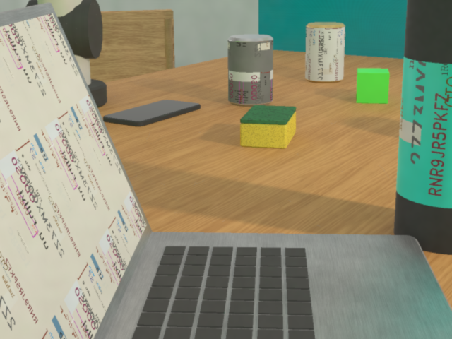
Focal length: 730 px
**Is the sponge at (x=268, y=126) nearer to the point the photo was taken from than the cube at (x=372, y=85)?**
yes

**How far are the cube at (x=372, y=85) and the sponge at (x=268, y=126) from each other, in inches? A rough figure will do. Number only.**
13

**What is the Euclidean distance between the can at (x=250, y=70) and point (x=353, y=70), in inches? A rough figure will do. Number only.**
18

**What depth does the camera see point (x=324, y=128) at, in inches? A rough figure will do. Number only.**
41

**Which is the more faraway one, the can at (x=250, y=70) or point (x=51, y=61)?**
can at (x=250, y=70)

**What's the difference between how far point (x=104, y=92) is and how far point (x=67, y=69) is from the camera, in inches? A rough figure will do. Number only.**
26

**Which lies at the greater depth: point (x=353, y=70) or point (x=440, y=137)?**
point (x=353, y=70)

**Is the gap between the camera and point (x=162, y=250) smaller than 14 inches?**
no

